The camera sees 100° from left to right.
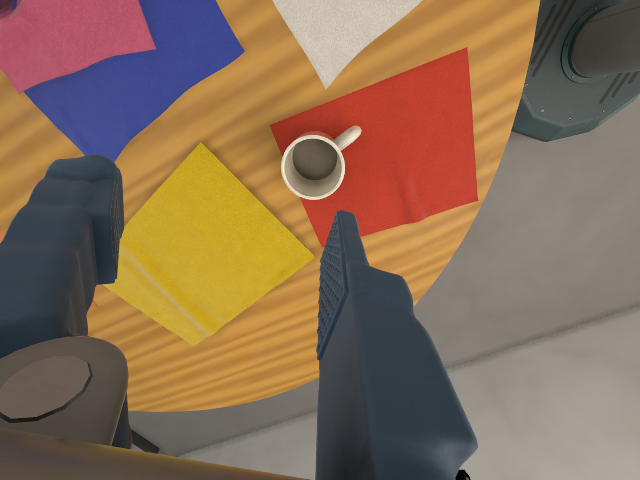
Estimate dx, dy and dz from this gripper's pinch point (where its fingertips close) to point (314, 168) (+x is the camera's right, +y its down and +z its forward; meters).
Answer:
(-0.012, -0.108, 0.272)

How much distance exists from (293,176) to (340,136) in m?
0.086

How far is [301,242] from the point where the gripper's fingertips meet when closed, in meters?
0.336

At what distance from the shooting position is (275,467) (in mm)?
1709

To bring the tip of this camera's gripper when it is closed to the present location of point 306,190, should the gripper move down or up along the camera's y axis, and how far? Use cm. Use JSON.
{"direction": "up", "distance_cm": 6.6}

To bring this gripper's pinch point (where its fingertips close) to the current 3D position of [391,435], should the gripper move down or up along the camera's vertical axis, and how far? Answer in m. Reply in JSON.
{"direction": "down", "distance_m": 0.033}

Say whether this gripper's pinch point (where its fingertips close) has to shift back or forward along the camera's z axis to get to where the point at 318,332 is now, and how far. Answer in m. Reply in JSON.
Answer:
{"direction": "back", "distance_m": 0.046}

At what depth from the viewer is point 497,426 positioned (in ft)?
4.338

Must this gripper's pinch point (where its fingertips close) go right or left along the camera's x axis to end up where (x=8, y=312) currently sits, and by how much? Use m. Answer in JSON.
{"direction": "left", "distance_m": 0.056}

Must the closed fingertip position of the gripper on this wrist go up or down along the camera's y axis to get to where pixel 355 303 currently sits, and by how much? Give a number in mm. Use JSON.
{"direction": "down", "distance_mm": 19}

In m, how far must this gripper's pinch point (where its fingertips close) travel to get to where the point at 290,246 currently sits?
0.342

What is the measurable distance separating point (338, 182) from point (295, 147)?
10.5 cm

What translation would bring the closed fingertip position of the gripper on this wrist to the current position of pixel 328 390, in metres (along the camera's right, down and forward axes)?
(-0.001, 0.043, -0.072)

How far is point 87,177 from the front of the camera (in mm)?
95

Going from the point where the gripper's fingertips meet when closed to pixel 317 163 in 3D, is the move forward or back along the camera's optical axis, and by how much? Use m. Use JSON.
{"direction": "forward", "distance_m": 0.268}

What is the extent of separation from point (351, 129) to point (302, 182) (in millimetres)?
99

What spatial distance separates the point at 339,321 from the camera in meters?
0.080

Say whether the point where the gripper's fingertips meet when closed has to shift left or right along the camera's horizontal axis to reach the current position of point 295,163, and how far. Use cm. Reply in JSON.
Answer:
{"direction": "left", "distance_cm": 4.1}

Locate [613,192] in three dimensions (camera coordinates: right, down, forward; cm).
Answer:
(126.4, -20.5, 116.5)

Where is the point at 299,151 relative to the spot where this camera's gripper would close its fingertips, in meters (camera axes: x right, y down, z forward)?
(-0.034, -0.130, 0.261)
